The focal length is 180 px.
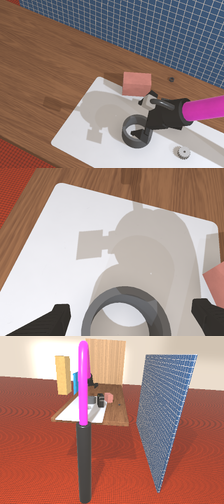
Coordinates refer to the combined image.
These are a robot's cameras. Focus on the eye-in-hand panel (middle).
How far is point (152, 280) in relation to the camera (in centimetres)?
27.0

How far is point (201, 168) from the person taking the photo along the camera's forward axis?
40.4 cm

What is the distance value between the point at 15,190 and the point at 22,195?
90.4 cm

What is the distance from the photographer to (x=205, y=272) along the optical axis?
27.6 centimetres

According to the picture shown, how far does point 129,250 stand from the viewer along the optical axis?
0.943 ft

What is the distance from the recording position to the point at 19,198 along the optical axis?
306 millimetres

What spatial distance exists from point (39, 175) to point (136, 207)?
0.18 m

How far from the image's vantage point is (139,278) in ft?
0.88

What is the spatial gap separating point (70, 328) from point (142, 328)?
3.59 inches

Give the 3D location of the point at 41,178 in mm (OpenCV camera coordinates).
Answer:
(-127, -132, 332)

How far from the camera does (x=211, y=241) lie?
31.5 cm

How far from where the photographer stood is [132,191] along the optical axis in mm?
345

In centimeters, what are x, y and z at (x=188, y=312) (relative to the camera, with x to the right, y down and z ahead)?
(10.6, 8.4, 25.5)

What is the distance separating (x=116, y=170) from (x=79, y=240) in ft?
0.57

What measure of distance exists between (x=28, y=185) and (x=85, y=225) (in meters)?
0.13

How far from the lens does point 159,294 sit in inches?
10.30

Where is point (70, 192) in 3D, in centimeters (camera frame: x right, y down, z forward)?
(-7.3, -10.5, 32.5)
